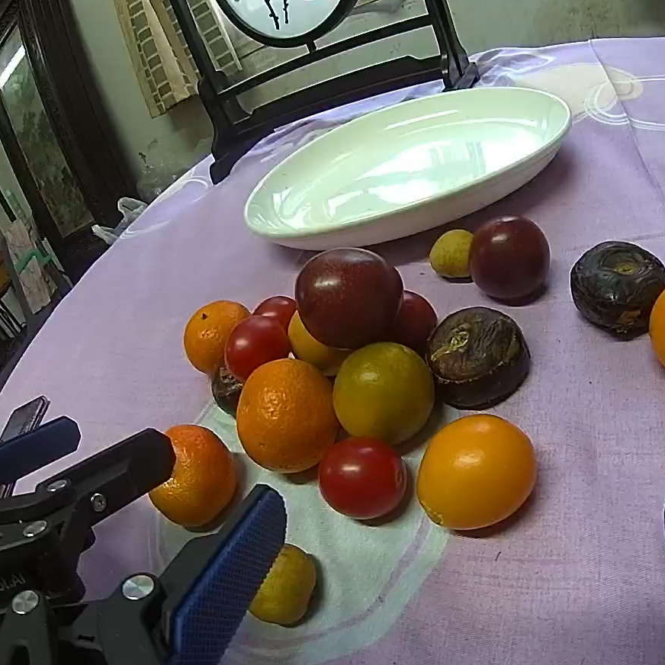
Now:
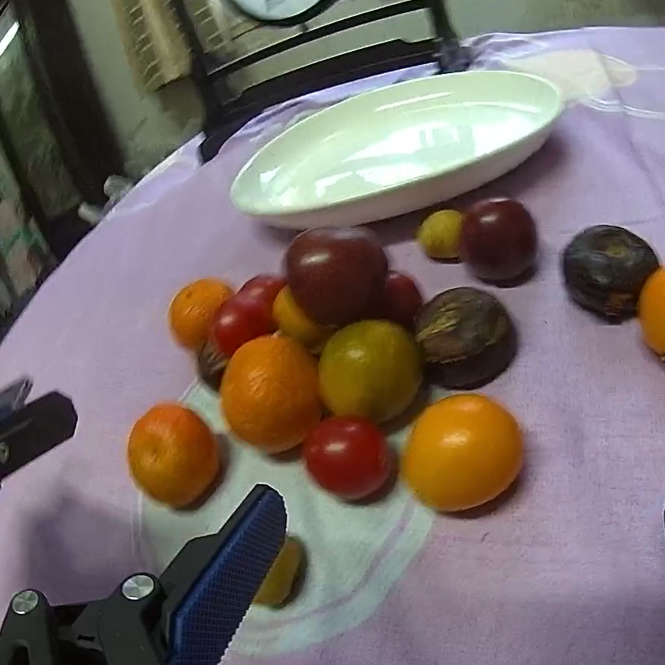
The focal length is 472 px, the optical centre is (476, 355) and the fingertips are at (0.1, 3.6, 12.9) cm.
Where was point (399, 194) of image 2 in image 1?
[410, 214]
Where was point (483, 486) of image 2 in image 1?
[496, 504]
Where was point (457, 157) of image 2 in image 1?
[467, 174]
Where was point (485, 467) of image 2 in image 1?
[498, 485]
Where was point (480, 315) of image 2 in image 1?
[492, 335]
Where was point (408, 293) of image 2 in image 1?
[421, 314]
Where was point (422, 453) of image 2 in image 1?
[435, 472]
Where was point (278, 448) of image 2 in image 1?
[293, 469]
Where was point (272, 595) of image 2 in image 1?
[288, 613]
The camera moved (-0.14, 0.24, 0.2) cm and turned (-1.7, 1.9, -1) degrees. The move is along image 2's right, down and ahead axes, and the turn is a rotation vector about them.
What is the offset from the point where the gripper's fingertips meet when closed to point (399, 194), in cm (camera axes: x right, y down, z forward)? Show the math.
Same point in image 1: (410, 214)
Lens distortion: small
Without the rotation = (410, 214) rotated by (1.7, -1.9, 1) degrees = (396, 197)
Disparity in x = 396 - 399 = -3 px, too small to triangulate
Depth ~ 23.5 cm
Right of the camera ~ -4.1 cm
Down from the camera ~ -8.4 cm
Offset = (right, down, depth) - fingertips = (-4.1, -8.4, 23.5) - (0.1, 3.6, 12.9) = (-4.2, -12.0, 10.6) cm
Would closing now pinch that exact spot? no
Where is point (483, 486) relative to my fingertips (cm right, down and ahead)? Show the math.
Same point in image 1: (496, 504)
Lens distortion: small
Without the rotation = (496, 504) rotated by (1.7, -1.9, 1) degrees = (478, 489)
Disparity in x = 478 - 483 = -5 px, too small to triangulate
Depth ~ 13.2 cm
Right of the camera = (x - centre x) * depth / focal length = (483 - 476) * 13.2 / 472 = 0.2 cm
Down from the camera = (y - centre y) * depth / focal length = (486 - 355) * 13.2 / 472 = 3.7 cm
Offset = (right, down, depth) - fingertips = (0.2, 3.7, 13.2) - (0.1, 3.6, 12.9) = (0.1, 0.1, 0.3) cm
Would closing now pinch that exact spot? yes
